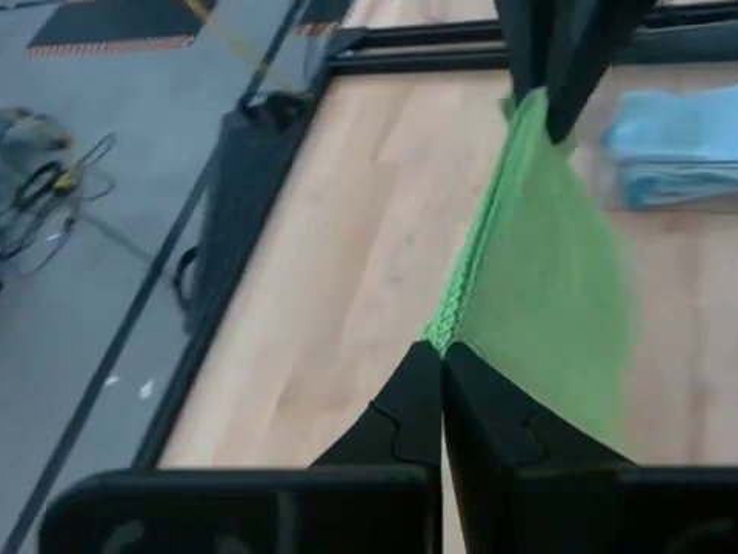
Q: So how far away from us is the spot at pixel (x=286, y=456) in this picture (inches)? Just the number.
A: 19.4
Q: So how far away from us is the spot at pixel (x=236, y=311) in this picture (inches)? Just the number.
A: 23.7
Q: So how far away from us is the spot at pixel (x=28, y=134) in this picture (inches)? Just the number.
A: 107.6
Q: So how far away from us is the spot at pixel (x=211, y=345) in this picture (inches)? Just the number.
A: 23.3
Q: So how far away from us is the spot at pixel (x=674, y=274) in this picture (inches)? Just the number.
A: 17.4
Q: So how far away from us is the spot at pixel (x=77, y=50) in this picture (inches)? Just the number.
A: 123.0
